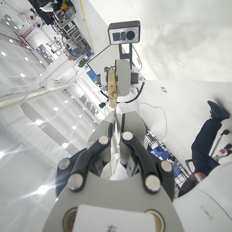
Quick one: depth of the lock @ (x=112, y=86)? (in centimetres) A rough figure will do.
Answer: Around 15 centimeters
distance from the key @ (x=115, y=113) to the lock @ (x=112, y=86)? (in centimetres) A rough figure will do.
Answer: Around 5 centimeters
The spot at (x=200, y=38) — depth? (in centimetres) A rough figure will do.
Answer: Around 19 centimeters
